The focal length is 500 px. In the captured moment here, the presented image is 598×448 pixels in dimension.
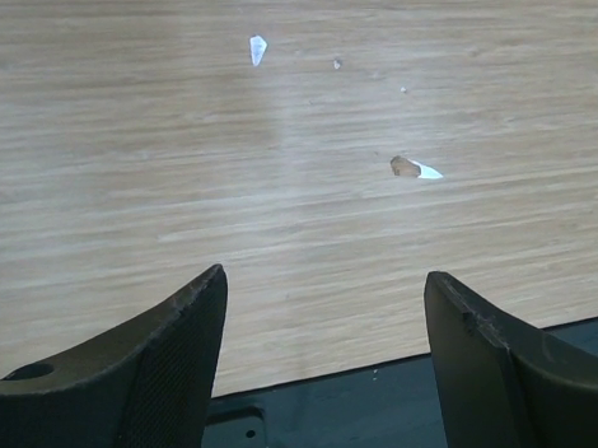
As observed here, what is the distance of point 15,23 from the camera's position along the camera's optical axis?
0.253 m

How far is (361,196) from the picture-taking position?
0.320m

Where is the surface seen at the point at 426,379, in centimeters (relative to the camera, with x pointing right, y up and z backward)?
(9.8, -12.0, -37.9)

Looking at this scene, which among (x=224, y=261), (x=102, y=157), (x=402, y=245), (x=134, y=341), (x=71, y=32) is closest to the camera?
(x=134, y=341)

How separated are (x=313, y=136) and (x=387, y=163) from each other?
0.052 meters

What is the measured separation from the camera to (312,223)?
319mm

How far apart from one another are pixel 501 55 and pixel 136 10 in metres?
0.218

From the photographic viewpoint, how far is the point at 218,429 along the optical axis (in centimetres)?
34.8

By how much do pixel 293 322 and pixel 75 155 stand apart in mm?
168

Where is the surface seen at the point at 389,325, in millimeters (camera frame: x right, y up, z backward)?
(66, -73, -358)

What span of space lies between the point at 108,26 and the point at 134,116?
4.7 cm

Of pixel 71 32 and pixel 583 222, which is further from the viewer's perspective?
pixel 583 222

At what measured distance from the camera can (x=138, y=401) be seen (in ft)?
0.269

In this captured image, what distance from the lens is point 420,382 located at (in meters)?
0.378

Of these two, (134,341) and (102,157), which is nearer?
(134,341)

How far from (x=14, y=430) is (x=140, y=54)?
248 mm

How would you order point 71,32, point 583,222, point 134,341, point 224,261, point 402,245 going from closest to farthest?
point 134,341, point 71,32, point 224,261, point 402,245, point 583,222

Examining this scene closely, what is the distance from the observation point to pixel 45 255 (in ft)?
0.960

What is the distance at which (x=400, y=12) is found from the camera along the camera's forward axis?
28.7 cm

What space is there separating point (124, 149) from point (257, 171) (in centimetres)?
7.5

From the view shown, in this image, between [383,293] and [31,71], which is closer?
[31,71]

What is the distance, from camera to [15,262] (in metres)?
0.291

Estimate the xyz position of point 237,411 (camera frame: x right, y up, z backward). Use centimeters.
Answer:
(-4.2, -13.0, -35.4)
